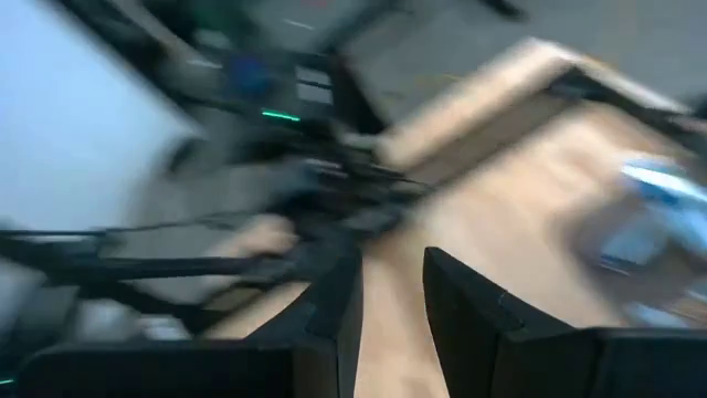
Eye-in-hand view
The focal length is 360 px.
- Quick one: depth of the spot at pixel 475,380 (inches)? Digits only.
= 2.7
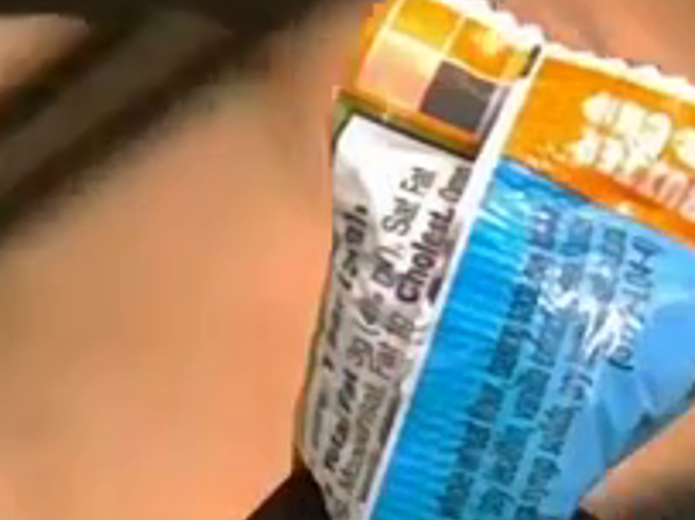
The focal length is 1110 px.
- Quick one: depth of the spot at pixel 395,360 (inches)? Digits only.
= 3.3
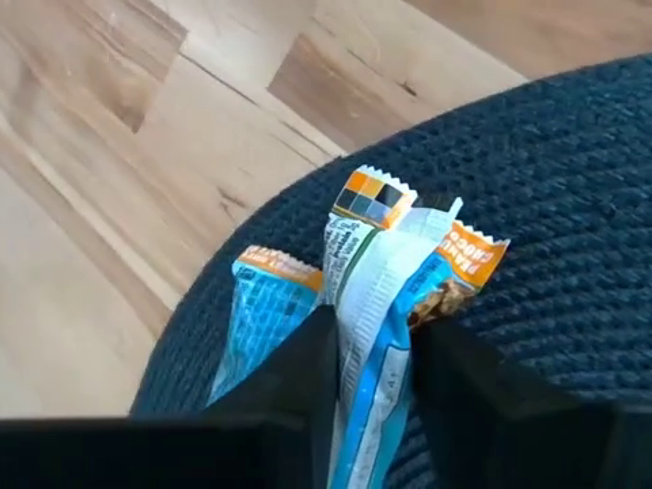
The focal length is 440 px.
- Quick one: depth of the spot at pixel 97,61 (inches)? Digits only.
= 6.9
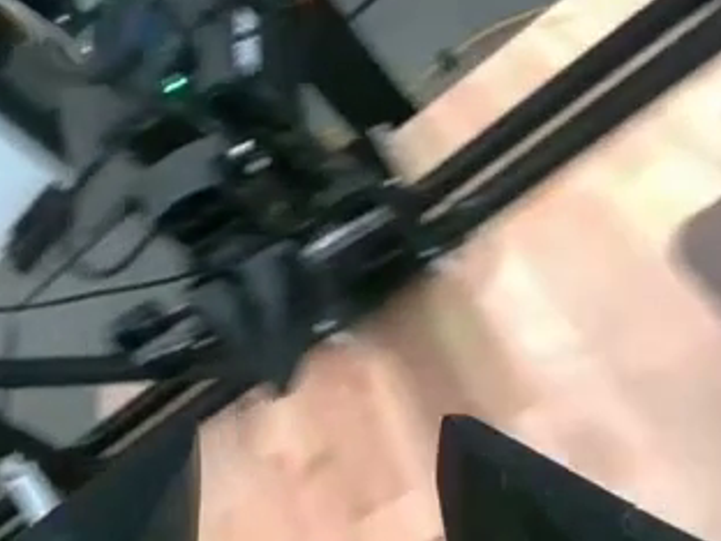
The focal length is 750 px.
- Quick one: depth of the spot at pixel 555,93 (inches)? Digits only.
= 25.2
